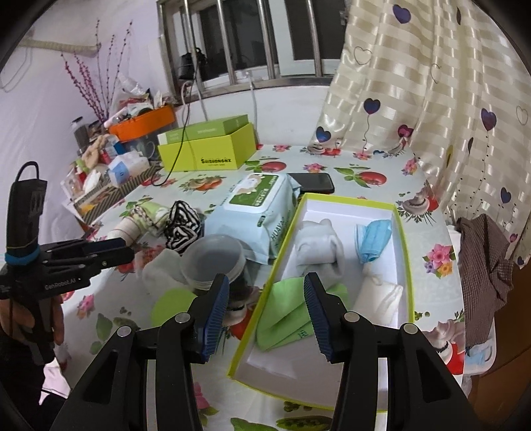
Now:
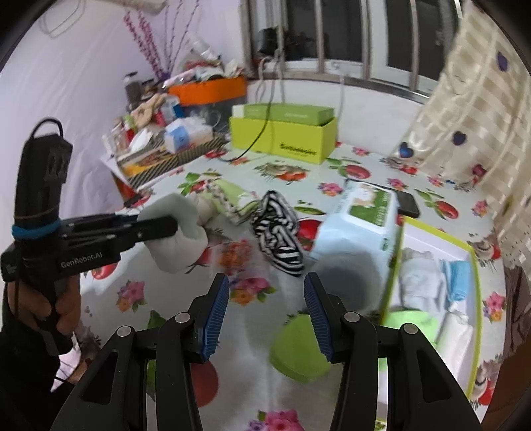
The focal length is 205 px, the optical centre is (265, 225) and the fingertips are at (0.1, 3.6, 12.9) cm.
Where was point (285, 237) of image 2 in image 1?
[183, 235]
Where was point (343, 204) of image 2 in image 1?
[229, 196]
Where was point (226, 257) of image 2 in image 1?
[146, 261]
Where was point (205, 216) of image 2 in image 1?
[134, 234]
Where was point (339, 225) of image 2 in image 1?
[220, 214]
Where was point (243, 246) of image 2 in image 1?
[158, 250]
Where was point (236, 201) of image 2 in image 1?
[154, 216]
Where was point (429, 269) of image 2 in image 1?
[318, 234]
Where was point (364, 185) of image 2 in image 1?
[253, 175]
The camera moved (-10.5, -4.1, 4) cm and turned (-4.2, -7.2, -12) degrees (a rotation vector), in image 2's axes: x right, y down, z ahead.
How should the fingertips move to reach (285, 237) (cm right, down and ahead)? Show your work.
In image 1: (183, 235)
Lens distortion: too large to triangulate
Depth by eye ≈ 26.2 cm
Right of the camera ≈ 2.7 cm
Down from the camera ≈ 1.6 cm
Offset = (right, down, depth) - fingertips = (2.7, 1.6, 26.2) - (0.1, 3.6, 12.9) = (2.6, -2.0, 13.3) cm
Between the fingers? no
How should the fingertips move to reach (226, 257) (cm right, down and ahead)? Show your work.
In image 1: (146, 261)
Lens distortion: too large to triangulate
Depth by eye ≈ 23.6 cm
Right of the camera = (x - centre x) · depth / focal length = (226 - 265) · 23.6 / 205 = -4.5 cm
Down from the camera = (y - centre y) · depth / focal length = (257 - 225) · 23.6 / 205 = 3.7 cm
Offset = (right, down, depth) - fingertips = (-4.5, 3.7, 23.6) - (0.1, 3.6, 12.9) = (-4.6, 0.1, 10.7) cm
Between the fingers? no
